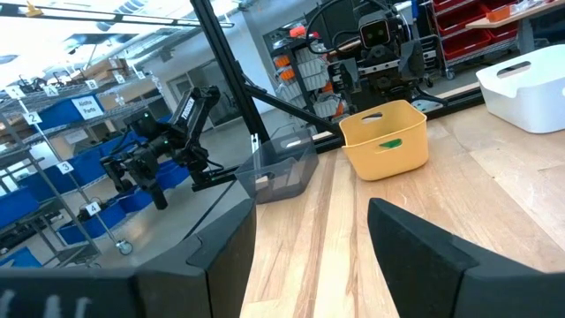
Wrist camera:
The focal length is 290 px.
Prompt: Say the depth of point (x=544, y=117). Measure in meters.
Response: 0.412 m

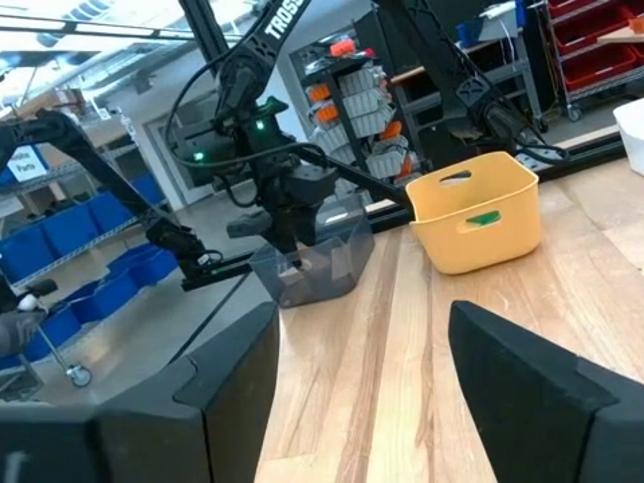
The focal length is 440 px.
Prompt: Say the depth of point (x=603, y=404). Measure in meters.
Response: 0.058 m

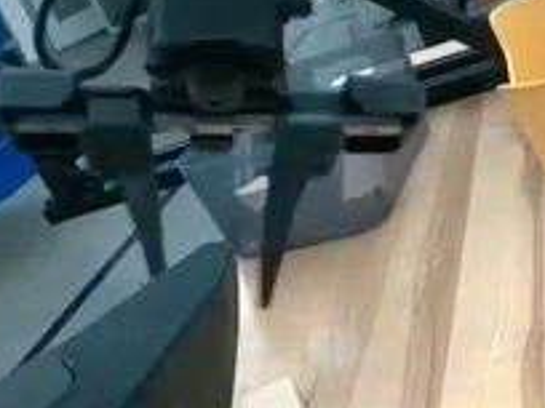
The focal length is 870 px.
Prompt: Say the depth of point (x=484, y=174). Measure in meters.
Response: 0.576 m

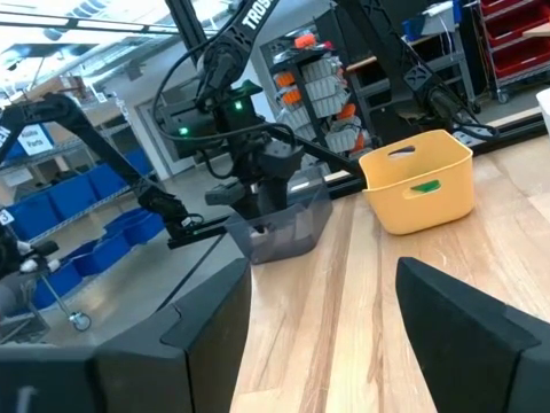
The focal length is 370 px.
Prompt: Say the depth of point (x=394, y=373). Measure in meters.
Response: 0.297 m

